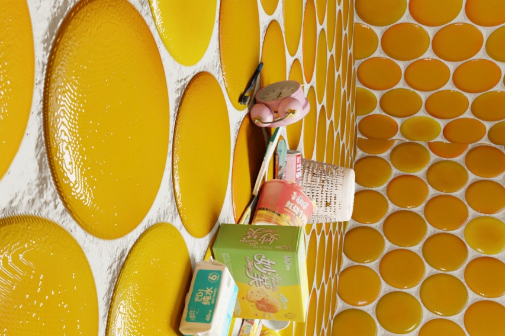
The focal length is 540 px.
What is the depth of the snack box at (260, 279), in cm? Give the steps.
Edge pixels: (261, 225), (261, 319)
True size across the line of sight ≈ 18.0 cm
Size in the image = 319 - 225 = 94 px
Depth = focal length * true size / size in the image = 540 * 18.0 / 94 = 103.4 cm
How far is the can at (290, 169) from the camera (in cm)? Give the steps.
Edge pixels: (290, 150), (290, 181)
True size across the line of sight ≈ 8.2 cm
Size in the image = 181 - 150 = 31 px
Depth = focal length * true size / size in the image = 540 * 8.2 / 31 = 142.8 cm
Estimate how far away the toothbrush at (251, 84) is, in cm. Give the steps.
Edge pixels: (263, 63), (239, 103)
True size across the line of sight ≈ 9.7 cm
Size in the image = sqrt((263 - 239)^2 + (103 - 63)^2) = 47 px
Depth = focal length * true size / size in the image = 540 * 9.7 / 47 = 111.4 cm
